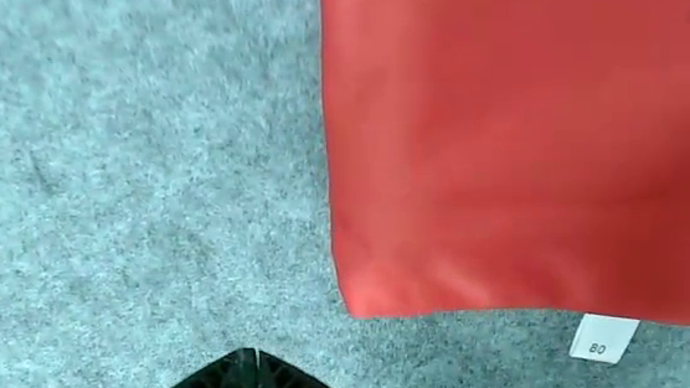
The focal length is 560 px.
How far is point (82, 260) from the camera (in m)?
0.192
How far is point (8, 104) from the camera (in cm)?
17.7
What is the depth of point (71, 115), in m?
0.177
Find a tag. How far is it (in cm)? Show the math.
Pixel: (603, 339)
Edges: (575, 335), (630, 343)
Span in the image = √((630 - 575)² + (343 - 335)²) = 56 px
Real span ≈ 1.9 cm
Distance = focal length · real span / span in the image = 560 · 1.9 / 56 = 19.0 cm
